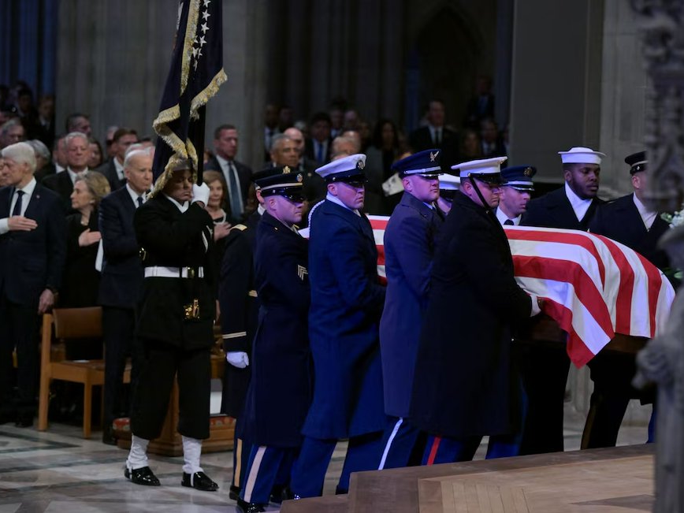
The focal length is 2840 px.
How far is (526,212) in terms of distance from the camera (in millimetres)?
15972

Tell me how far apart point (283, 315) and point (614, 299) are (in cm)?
169

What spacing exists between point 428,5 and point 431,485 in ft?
116

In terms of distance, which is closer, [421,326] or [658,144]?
[658,144]

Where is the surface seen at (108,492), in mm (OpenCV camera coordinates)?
(-1231, 1241, 14975)

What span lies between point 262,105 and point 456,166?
19.0 meters

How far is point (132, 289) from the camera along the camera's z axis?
1815 cm

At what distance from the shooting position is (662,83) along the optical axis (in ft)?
19.0

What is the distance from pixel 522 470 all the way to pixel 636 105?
32.0ft

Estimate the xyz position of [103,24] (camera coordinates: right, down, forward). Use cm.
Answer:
(-282, -275, 3364)

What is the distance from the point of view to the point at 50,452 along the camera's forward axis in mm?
17368

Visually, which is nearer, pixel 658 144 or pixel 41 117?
pixel 658 144

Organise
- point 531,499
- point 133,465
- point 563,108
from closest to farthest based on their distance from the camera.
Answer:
1. point 531,499
2. point 133,465
3. point 563,108

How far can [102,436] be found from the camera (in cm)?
1859

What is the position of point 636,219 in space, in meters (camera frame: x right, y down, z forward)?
(1.54, -0.19, 14.88)

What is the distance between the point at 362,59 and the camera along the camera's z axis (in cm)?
4125

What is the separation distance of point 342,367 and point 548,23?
1050 cm

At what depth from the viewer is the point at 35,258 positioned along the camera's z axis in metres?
19.5

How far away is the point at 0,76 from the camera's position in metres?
61.5

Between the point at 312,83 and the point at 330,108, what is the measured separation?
4.80 metres

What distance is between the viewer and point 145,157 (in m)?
17.3

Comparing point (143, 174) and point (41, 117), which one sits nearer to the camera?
point (143, 174)

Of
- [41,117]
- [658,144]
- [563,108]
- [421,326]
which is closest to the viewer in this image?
[658,144]
